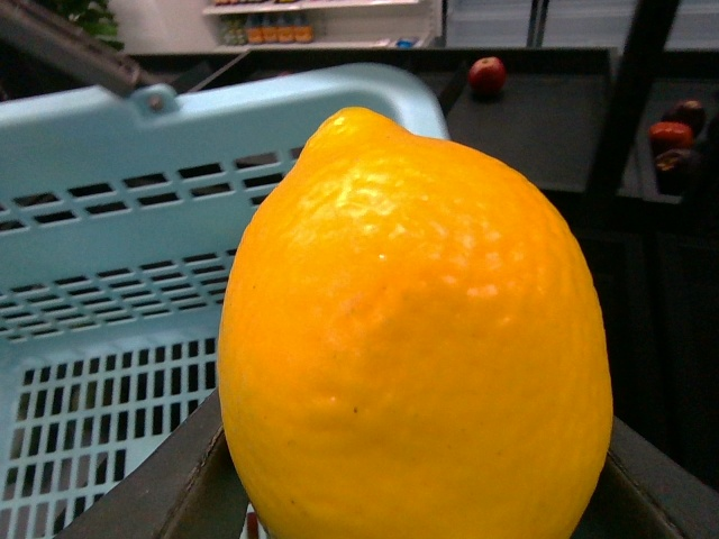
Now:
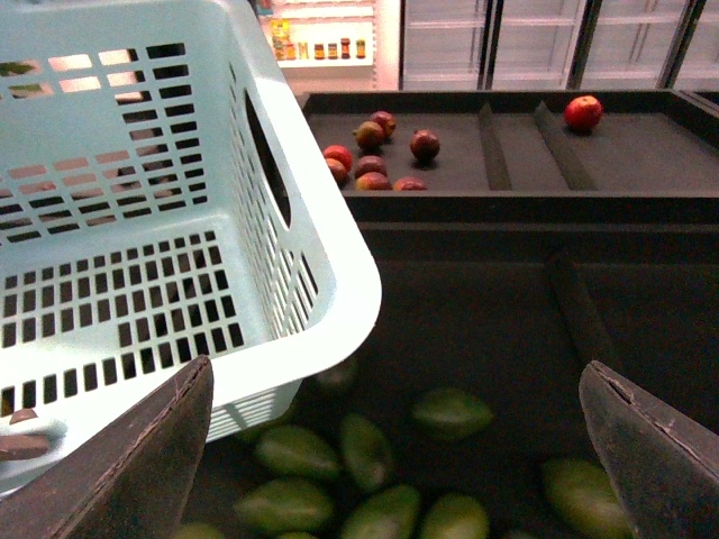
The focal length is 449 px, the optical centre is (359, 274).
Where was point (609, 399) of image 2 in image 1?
on the gripper
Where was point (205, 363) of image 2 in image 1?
on the gripper
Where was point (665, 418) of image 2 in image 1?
on the gripper
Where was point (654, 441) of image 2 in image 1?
on the gripper
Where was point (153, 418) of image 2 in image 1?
on the gripper
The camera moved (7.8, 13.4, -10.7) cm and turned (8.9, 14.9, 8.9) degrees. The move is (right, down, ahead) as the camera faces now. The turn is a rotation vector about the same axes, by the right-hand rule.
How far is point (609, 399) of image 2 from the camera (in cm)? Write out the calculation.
Same point in image 1: it moves with the camera, so can't triangulate
Estimated depth: about 8.9 cm
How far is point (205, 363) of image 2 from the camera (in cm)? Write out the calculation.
Same point in image 1: it moves with the camera, so can't triangulate
Estimated depth: about 9.4 cm
